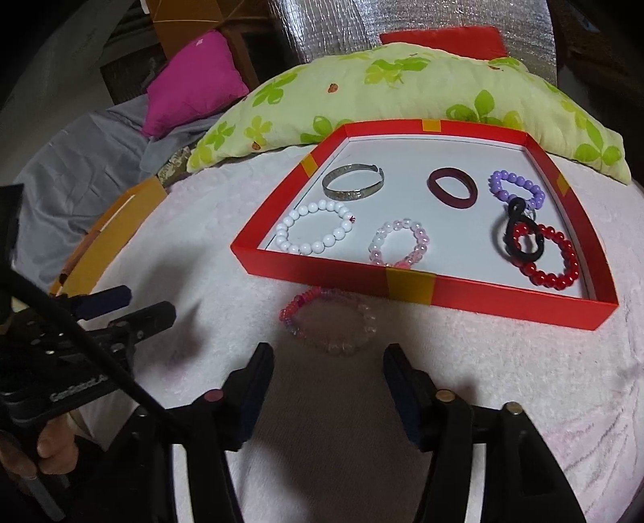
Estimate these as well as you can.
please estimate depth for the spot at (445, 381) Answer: 4.2 inches.
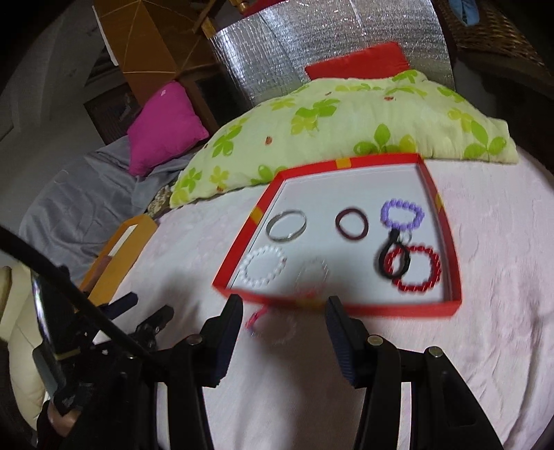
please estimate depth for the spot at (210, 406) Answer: 6.8 inches.
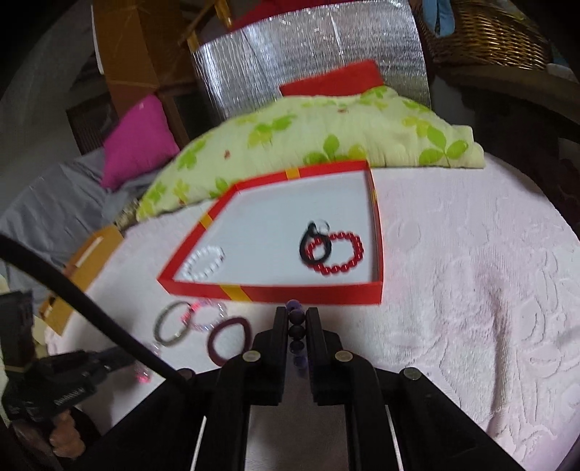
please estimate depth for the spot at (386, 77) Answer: 24.4 inches.
